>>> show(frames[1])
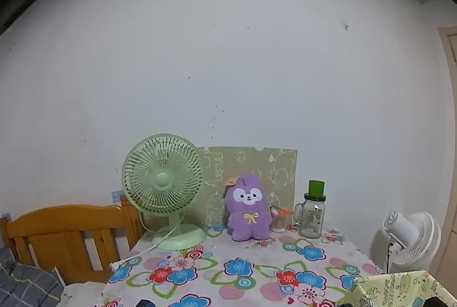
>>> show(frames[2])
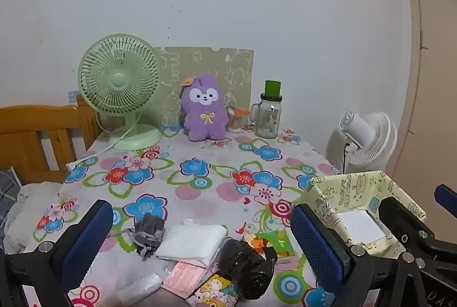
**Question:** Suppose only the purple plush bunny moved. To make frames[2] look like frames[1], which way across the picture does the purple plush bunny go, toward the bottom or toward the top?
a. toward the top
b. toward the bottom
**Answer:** b.

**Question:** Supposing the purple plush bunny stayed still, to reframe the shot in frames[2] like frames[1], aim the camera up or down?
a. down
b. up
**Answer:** b.

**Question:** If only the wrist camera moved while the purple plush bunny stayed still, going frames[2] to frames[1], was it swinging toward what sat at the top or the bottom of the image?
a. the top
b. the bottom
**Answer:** a.

